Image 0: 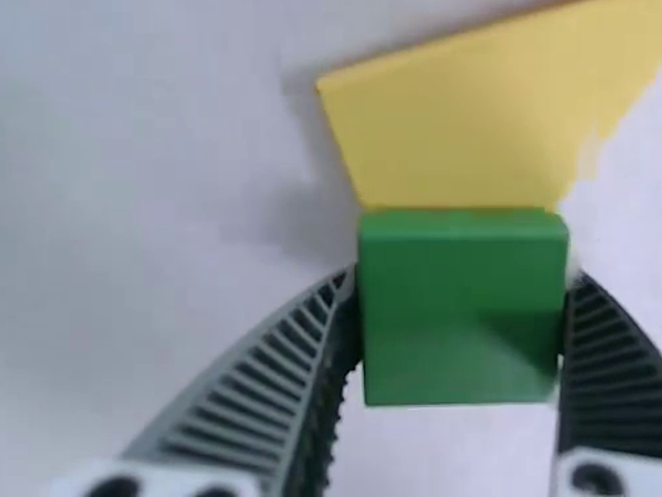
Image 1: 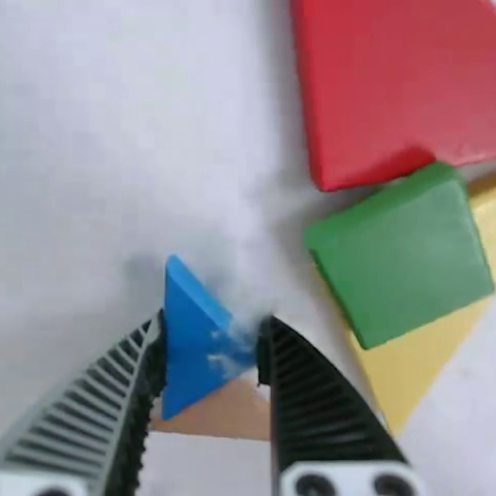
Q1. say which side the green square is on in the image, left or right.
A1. Right

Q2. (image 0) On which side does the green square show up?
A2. Right

